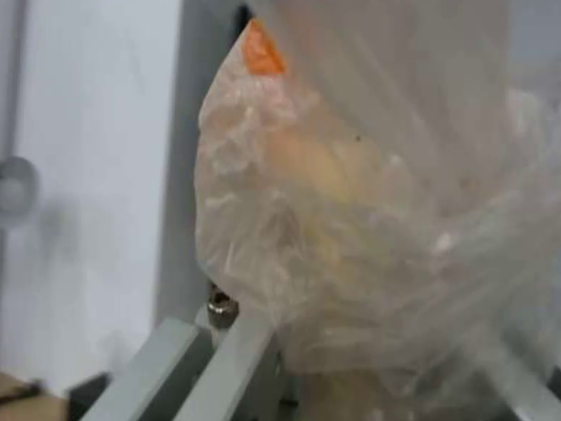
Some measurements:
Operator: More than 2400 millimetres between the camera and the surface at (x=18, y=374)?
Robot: No.
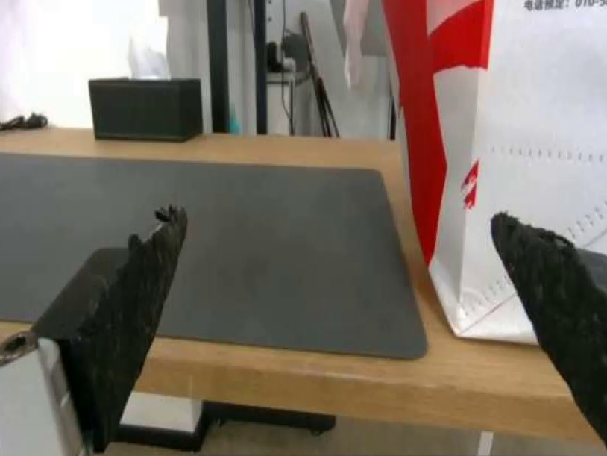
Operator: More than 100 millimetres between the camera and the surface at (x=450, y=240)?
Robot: Yes.
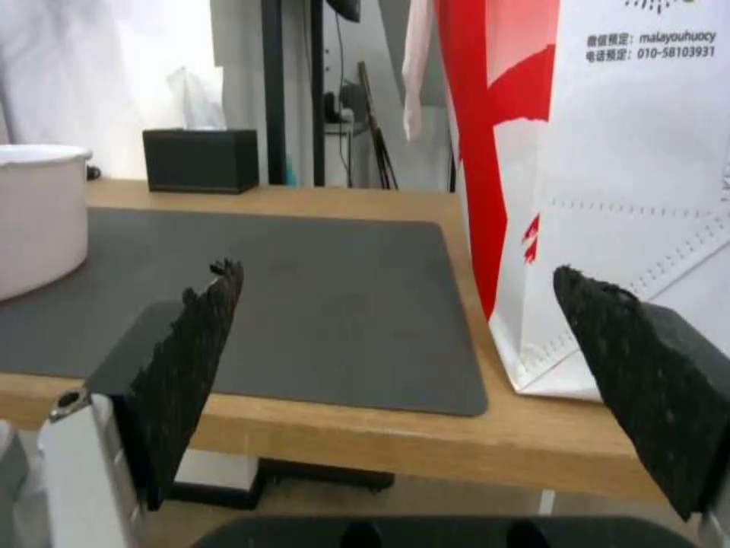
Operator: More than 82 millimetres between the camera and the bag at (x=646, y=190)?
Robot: Yes.
